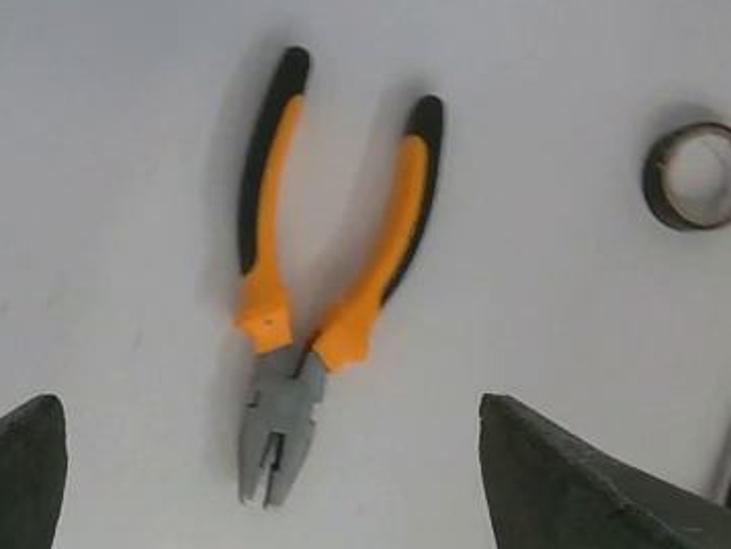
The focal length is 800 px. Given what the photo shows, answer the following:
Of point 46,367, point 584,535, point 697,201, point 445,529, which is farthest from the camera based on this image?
point 697,201

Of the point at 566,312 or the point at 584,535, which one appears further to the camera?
the point at 566,312

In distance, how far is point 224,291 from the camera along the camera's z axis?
0.953 feet

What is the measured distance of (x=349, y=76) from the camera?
0.991ft

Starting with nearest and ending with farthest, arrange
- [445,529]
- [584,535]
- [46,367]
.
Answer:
[584,535], [46,367], [445,529]

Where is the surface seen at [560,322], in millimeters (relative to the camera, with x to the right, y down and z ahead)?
(75, 19, 321)

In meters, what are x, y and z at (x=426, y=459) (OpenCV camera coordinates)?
(0.023, 0.072, 0.308)

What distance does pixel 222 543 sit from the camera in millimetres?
289

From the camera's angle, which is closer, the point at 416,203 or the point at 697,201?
the point at 416,203

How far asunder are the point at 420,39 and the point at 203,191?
100mm

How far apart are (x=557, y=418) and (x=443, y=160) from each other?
0.111m

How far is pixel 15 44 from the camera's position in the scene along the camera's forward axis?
0.274 meters

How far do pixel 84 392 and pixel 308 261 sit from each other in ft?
0.311

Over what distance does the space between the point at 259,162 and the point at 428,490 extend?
0.460ft

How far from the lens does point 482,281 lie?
0.314 metres

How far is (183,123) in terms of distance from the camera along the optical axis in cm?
28.8

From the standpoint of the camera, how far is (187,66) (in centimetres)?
28.8

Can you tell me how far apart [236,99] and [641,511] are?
0.764 ft

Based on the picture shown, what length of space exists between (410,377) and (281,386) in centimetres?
5.5

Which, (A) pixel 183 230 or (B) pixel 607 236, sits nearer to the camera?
(A) pixel 183 230

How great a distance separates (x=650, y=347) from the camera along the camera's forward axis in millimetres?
330

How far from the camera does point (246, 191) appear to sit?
28.0 centimetres

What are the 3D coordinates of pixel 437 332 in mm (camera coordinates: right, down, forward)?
(27, 23, 309)
